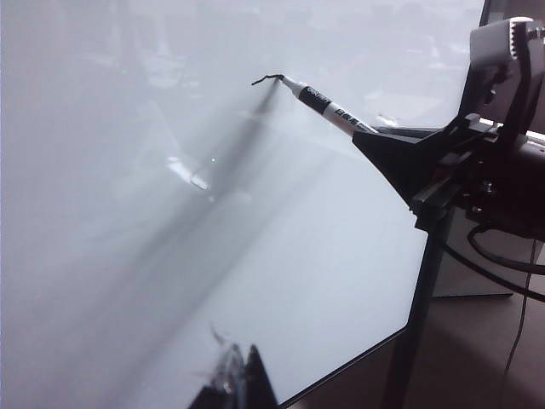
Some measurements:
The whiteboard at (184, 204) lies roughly 0.253 metres from the fingertips.
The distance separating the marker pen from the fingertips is 0.257 metres.
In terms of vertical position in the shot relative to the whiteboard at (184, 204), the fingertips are further down.
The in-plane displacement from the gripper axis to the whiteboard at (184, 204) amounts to 0.075 metres to the left and 0.082 metres down.
